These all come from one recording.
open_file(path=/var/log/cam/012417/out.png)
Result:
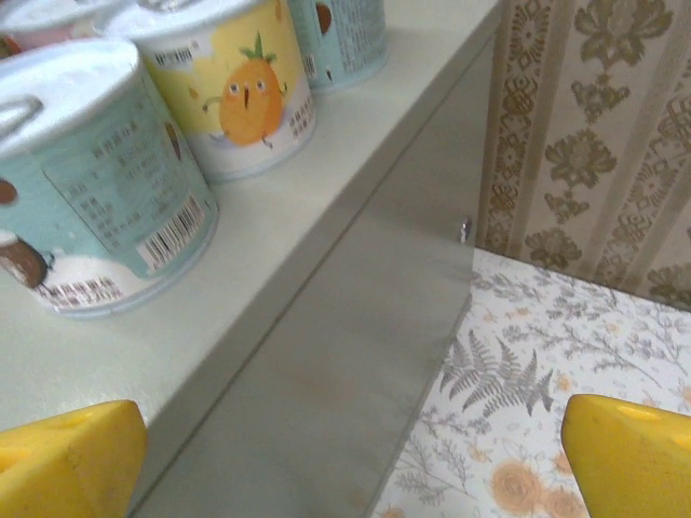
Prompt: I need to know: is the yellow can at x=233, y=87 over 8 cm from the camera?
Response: Yes

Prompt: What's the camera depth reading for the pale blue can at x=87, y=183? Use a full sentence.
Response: From the viewpoint of this photo, the pale blue can at x=87, y=183 is 11.4 cm away.

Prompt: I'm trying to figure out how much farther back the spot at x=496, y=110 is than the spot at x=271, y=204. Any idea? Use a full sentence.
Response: In this image, the spot at x=496, y=110 is behind the spot at x=271, y=204 by roughly 28.4 cm.

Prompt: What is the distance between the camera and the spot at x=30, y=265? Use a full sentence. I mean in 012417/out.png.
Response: The z-distance from the camera to the spot at x=30, y=265 is 12.6 cm.

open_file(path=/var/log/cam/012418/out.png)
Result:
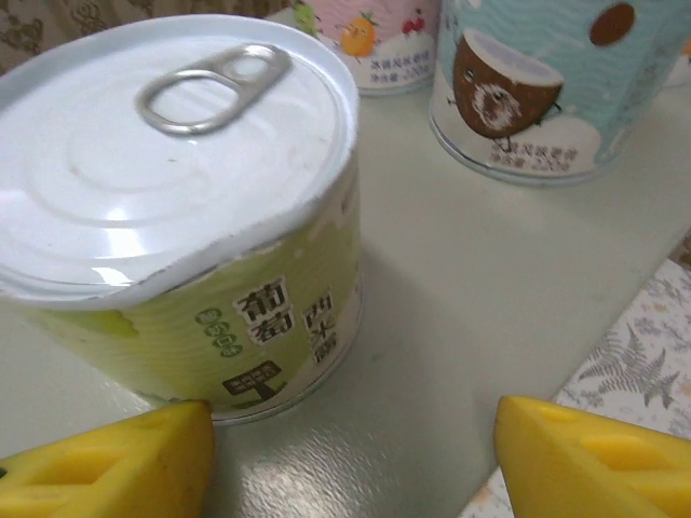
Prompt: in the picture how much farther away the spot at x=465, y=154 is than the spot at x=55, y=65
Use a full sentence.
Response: The depth of the spot at x=465, y=154 exceeds that of the spot at x=55, y=65 by 7.2 cm.

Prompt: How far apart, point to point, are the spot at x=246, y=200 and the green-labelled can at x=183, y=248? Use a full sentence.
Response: Going straight from the spot at x=246, y=200 to the green-labelled can at x=183, y=248 covers 1.1 cm.

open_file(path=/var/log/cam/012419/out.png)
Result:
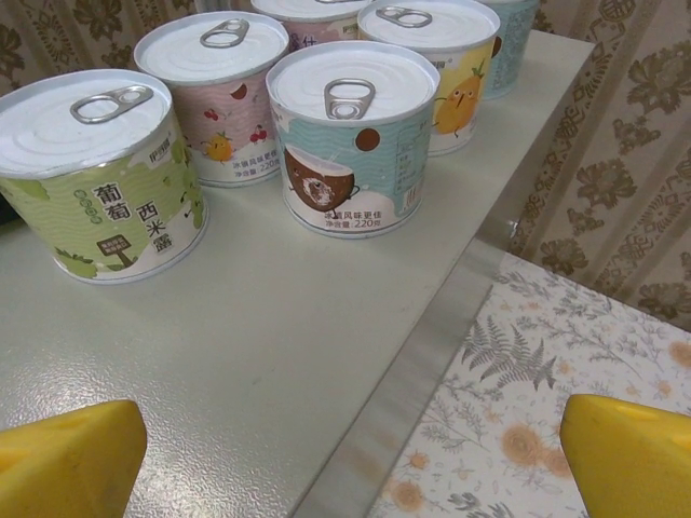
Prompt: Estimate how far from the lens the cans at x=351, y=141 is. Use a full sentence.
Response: The cans at x=351, y=141 have a depth from the camera of 16.4 cm.

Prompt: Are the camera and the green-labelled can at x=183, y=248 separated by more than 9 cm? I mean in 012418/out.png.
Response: No

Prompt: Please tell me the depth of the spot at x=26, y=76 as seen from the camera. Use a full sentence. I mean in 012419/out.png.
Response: From where the picture was taken, the spot at x=26, y=76 is about 52.8 cm away.

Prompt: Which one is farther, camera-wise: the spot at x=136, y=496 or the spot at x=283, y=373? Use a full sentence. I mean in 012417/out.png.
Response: Of the spot at x=136, y=496 and the spot at x=283, y=373, the one sitting further away is the spot at x=283, y=373.

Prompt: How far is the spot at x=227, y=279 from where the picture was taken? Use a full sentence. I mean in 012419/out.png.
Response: The camera depth at the spot at x=227, y=279 is 18.8 cm.

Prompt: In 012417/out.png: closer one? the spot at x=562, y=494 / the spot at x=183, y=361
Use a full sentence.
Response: Comparing how far the spot at x=562, y=494 and the spot at x=183, y=361 are from the camera, the nearer is the spot at x=183, y=361.

